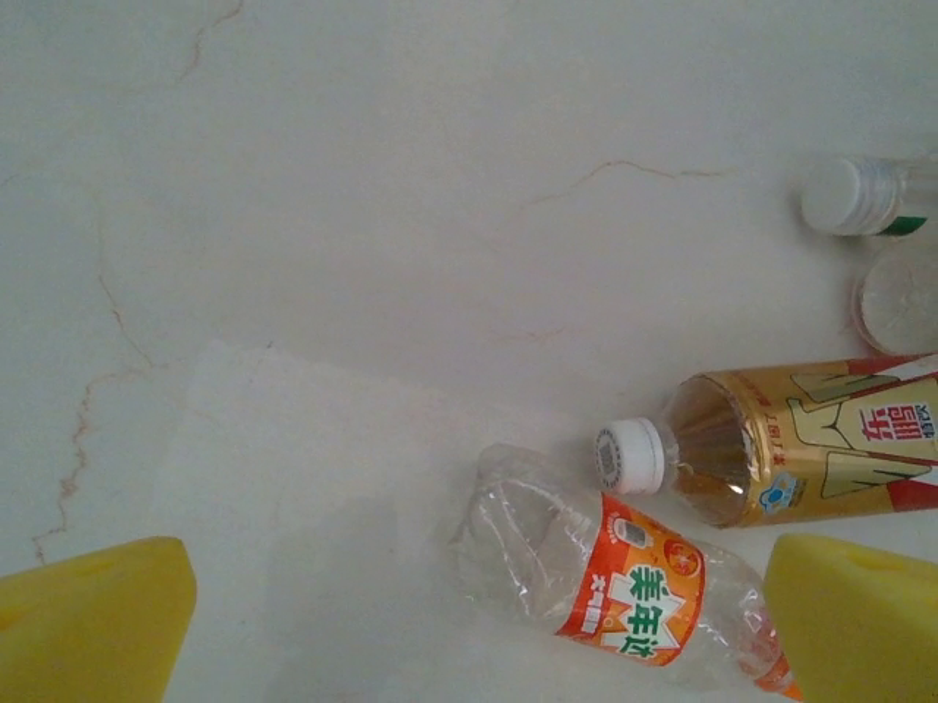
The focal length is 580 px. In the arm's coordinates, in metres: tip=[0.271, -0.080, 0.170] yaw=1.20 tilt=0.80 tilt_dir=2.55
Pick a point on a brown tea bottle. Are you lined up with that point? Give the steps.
Brown tea bottle: at (815, 440)
Where the gripper would land if lowered vertically: (401, 554)
Gap right in the image ~ 0.148 m
Gap up in the image ~ 0.038 m
Image right, in the arm's axes = (cos(yaw), sin(yaw)) = (cos(1.20), sin(1.20)) = (0.362, 0.932)
Image up, in the arm's axes = (-sin(yaw), cos(yaw)) = (-0.932, 0.362)
Move = gap right * image right + gap up * image up = 0.148 * (0.362, 0.932) + 0.038 * (-0.932, 0.362) = (0.018, 0.152) m
Goal = tip + move = (0.271, -0.080) + (0.018, 0.152) = (0.289, 0.072) m
Length of the move = sqrt(0.018**2 + 0.152**2) = 0.153 m
Lined up (within 0.02 m)? 0.153 >= 0.02, so no
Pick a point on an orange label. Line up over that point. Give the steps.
Orange label: at (636, 608)
Where the gripper would land if lowered vertically: (401, 554)
Gap right in the image ~ 0.076 m
Gap up in the image ~ -0.018 m
Image right, in the arm's axes = (cos(yaw), sin(yaw)) = (cos(1.20), sin(1.20)) = (0.362, 0.932)
Image up, in the arm's axes = (-sin(yaw), cos(yaw)) = (-0.932, 0.362)
Move = gap right * image right + gap up * image up = 0.076 * (0.362, 0.932) + (-0.018) * (-0.932, 0.362) = (0.044, 0.064) m
Goal = tip + move = (0.271, -0.080) + (0.044, 0.064) = (0.315, -0.016) m
Length of the move = sqrt(0.044**2 + 0.064**2) = 0.078 m
Lined up before moving (within 0.02 m)? 0.078 >= 0.02, so no
